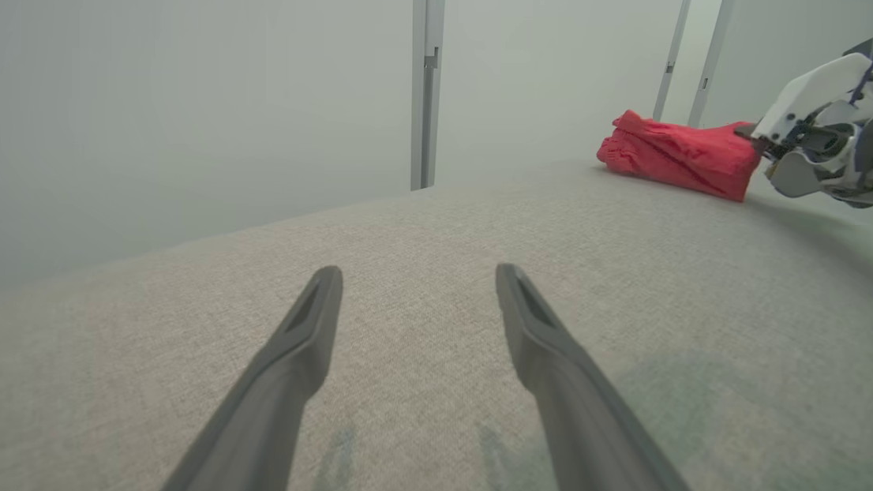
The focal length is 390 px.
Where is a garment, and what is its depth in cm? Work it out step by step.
Pixel: (674, 154)
Opposite edges: (613, 131), (756, 165)
Size in pixels = √((756 - 613)² + (165 - 131)²) = 147 px
True size ≈ 15.0 cm
Depth = focal length · true size / size in pixels = 390 · 15.0 / 147 = 39.8 cm
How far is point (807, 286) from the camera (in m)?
0.225
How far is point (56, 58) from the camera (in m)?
0.386
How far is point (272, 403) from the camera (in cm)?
6.3
